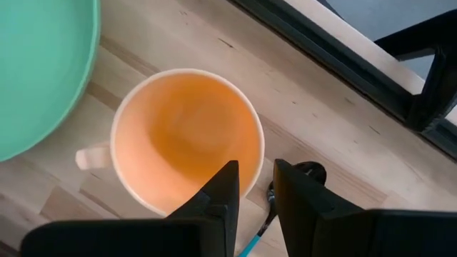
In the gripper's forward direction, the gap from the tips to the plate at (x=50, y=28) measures 5.0 inches.
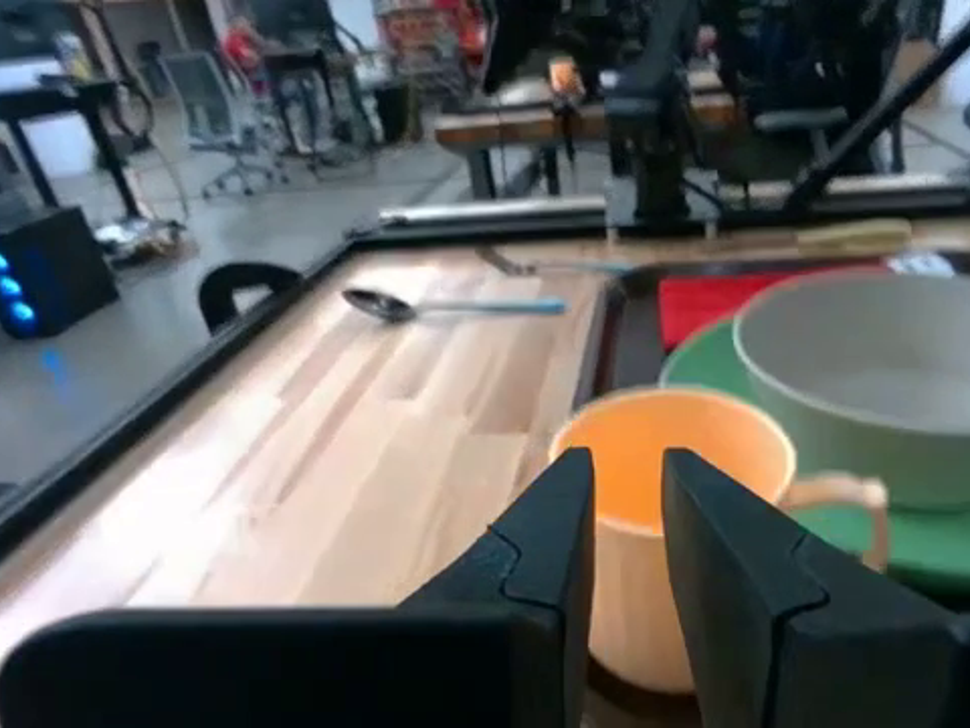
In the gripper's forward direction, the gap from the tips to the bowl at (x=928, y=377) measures 10.4 inches.
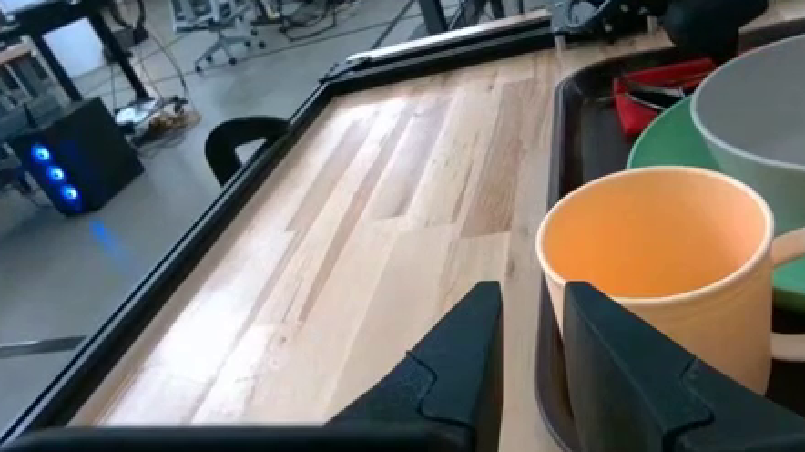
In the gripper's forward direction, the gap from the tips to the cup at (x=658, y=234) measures 5.5 inches.
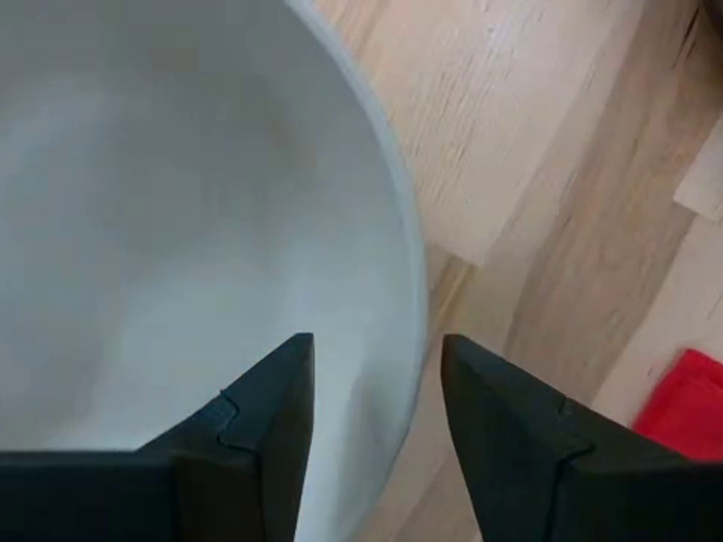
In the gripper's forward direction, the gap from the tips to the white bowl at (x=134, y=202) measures 2.1 inches.
